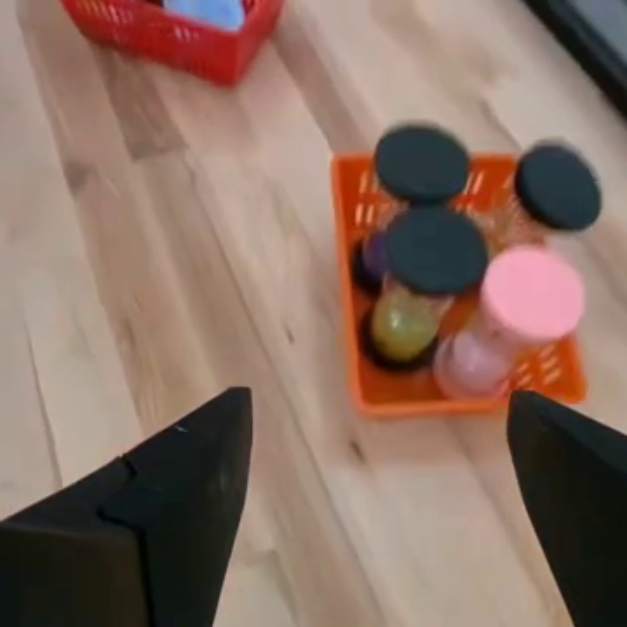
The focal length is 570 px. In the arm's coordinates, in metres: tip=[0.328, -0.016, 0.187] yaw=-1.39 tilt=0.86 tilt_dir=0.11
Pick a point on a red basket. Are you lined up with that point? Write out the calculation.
Red basket: pixel (180, 32)
Where the gripper would land, going straight down: (318, 543)
Error right in the image ≈ -0.099 m
Error up in the image ≈ 0.315 m
Image right, in the arm's axes = (cos(yaw), sin(yaw)) = (cos(-1.39), sin(-1.39)) = (0.180, -0.984)
Image up, in the arm's axes = (-sin(yaw), cos(yaw)) = (0.984, 0.180)
Move = error right × image right + error up × image up = -0.099 × (0.180, -0.984) + 0.315 × (0.984, 0.180) = (0.292, 0.154) m
Target = tip + move = (0.328, -0.016) + (0.292, 0.154) = (0.620, 0.138) m
Length of the move = √(0.292² + 0.154²) = 0.330 m
Lined up (within 0.02 m)? 0.330 ≥ 0.02, so no
